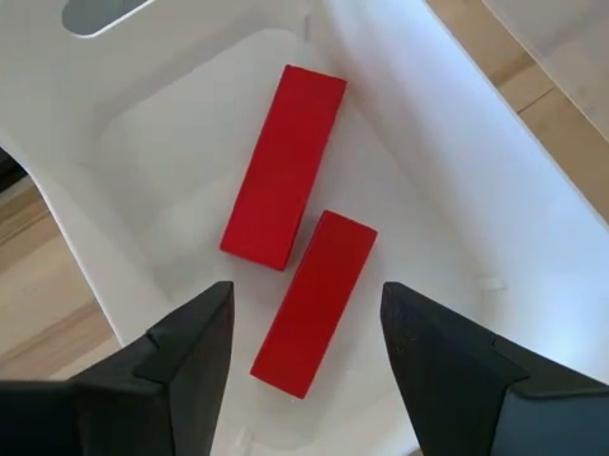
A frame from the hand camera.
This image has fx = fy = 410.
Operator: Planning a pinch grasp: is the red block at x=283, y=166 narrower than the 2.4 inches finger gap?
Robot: Yes
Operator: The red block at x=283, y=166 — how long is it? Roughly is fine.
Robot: I'd say 4 inches.
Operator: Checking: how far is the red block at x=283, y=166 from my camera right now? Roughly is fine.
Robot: About 7 inches from the camera.
